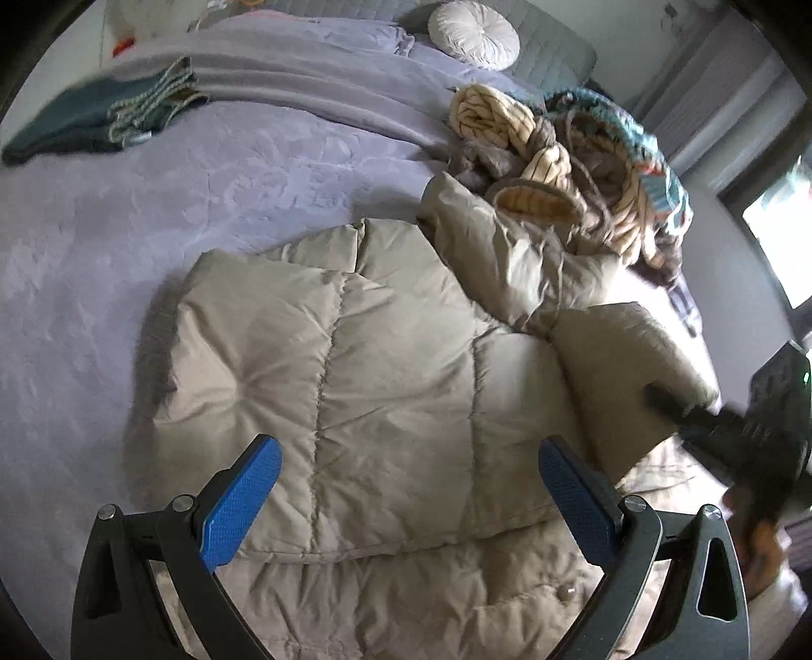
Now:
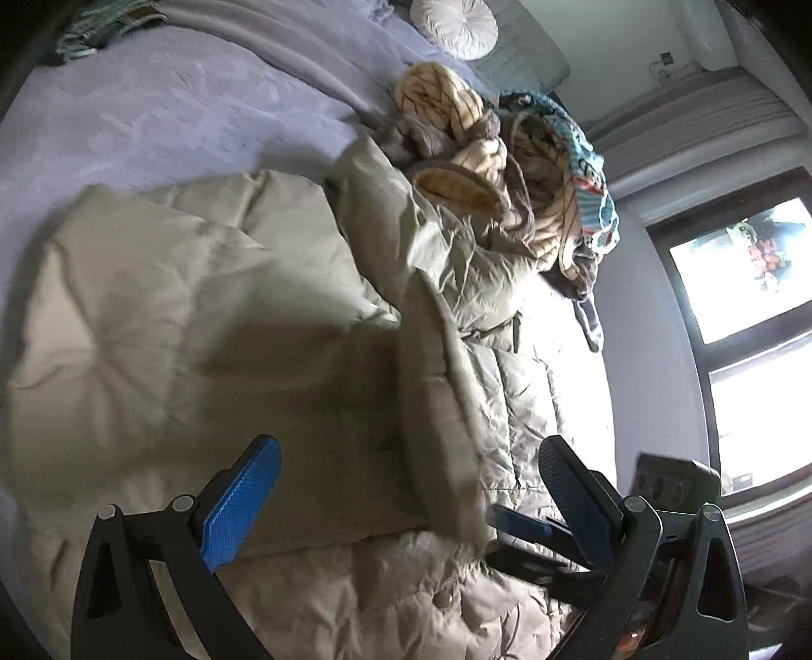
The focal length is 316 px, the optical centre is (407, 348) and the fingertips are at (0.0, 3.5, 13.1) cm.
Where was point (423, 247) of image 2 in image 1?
[518, 264]
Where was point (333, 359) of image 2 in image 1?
[458, 375]
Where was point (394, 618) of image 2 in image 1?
[518, 610]
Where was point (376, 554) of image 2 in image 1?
[507, 548]
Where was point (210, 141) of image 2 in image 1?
[301, 200]
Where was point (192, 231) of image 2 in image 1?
[316, 280]
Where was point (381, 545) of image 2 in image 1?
[512, 539]
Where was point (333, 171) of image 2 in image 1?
[422, 209]
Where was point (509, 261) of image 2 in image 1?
[597, 262]
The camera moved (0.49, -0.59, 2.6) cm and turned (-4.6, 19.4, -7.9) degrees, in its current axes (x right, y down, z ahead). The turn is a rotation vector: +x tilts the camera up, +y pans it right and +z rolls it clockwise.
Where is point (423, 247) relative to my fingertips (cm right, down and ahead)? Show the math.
Match in image 1: (518, 264)
Lens distortion: small
Corrected for the turn = (518, 264) rotated by (4.6, -19.4, 7.9) degrees = (420, 251)
Parallax in y = 251 - 247 = 4 px, too small to triangulate
Depth: about 22.9 cm
Right of the camera: about 1.2 cm
Down from the camera: about -7.6 cm
From the fingertips = (right, down, depth) - fingertips = (1.2, -7.6, 22.9) - (0.0, 3.5, 13.1) = (1.2, -11.1, 9.8) cm
Between the fingers? no
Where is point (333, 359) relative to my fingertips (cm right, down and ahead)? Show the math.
Match in image 1: (458, 375)
Lens distortion: too large to triangulate
Depth: about 17.2 cm
Right of the camera = (x - centre x) * depth / focal length = (333 - 407) * 17.2 / 316 = -4.0 cm
Down from the camera = (y - centre y) * depth / focal length = (359 - 348) * 17.2 / 316 = 0.6 cm
From the fingertips = (right, down, depth) - fingertips = (-4.0, 0.6, 17.2) - (0.0, 3.5, 13.1) = (-4.0, -2.9, 4.1) cm
Between the fingers? no
